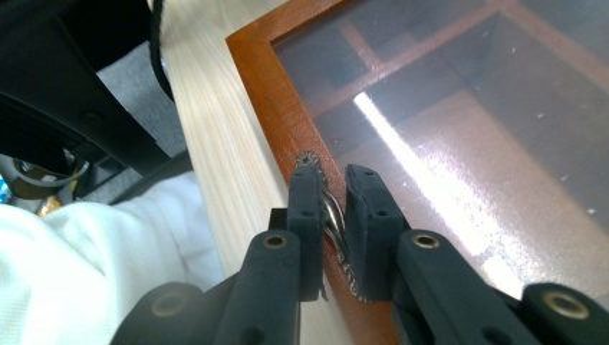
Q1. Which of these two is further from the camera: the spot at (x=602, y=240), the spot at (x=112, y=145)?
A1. I think the spot at (x=112, y=145).

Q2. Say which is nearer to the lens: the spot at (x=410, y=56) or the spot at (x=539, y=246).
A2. That's the spot at (x=539, y=246).

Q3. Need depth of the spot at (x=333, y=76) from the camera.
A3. Approximately 0.215 m.

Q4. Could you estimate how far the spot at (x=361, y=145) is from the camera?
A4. The camera is 0.193 m from the spot at (x=361, y=145).

